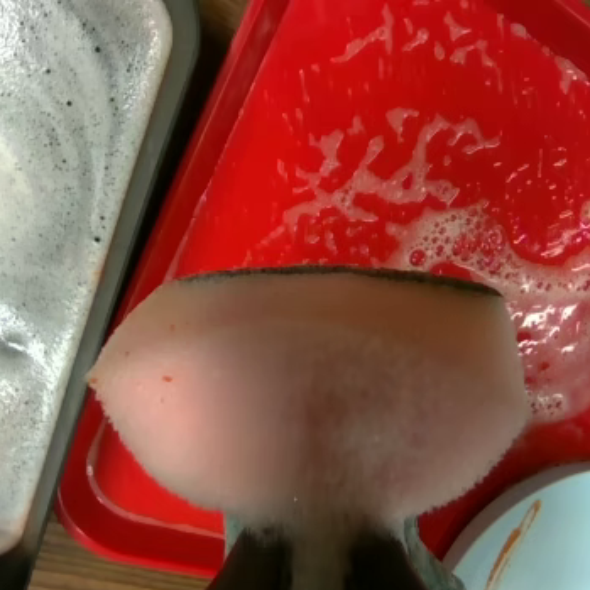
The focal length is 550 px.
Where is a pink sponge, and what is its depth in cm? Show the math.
Location: (308, 387)
Edges: (308, 522), (311, 270)
Apparent size = sqrt((311 - 308)**2 + (522 - 270)**2) = 252 px
Physical size ~ 3.4 cm
Depth = focal length * physical size / apparent size = 550 * 3.4 / 252 = 7.4 cm
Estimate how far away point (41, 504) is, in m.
0.24
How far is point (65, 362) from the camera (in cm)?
22.4
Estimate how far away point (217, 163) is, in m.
0.21
